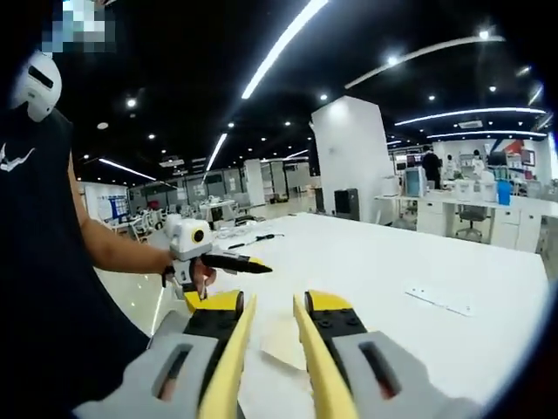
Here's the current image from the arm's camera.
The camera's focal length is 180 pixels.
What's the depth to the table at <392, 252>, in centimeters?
76.0cm

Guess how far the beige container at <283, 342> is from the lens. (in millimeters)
387mm

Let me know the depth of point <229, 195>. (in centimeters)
648.8cm

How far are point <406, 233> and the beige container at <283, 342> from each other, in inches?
39.0in

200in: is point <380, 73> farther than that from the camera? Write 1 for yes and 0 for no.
0

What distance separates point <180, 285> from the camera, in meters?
0.239m

